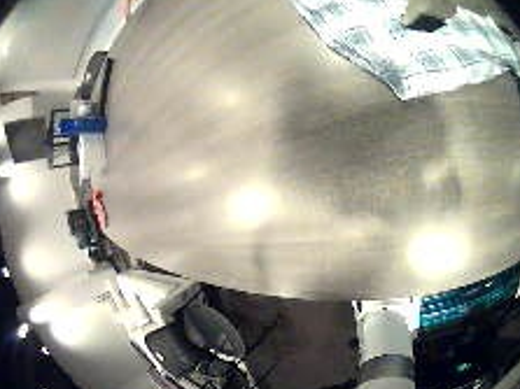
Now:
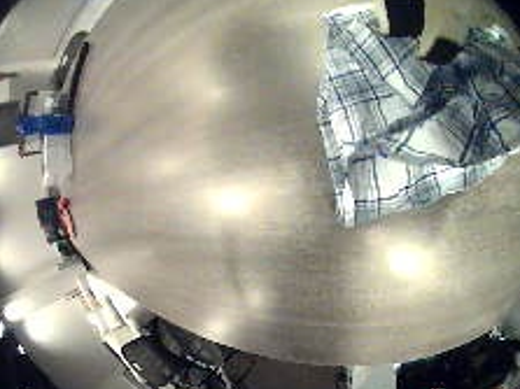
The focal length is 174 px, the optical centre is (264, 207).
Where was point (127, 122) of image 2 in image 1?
[155, 109]
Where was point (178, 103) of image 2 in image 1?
[192, 87]
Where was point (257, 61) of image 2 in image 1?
[239, 49]
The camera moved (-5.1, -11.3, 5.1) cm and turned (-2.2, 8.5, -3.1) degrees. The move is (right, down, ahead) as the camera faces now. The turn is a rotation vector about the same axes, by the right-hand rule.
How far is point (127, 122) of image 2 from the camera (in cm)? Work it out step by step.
Same point in image 1: (155, 109)
Lens distortion: too large to triangulate
Estimated depth ~ 24.5 cm
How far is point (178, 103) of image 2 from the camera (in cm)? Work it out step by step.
Same point in image 1: (192, 87)
Lens distortion: too large to triangulate
Estimated depth ~ 19.8 cm
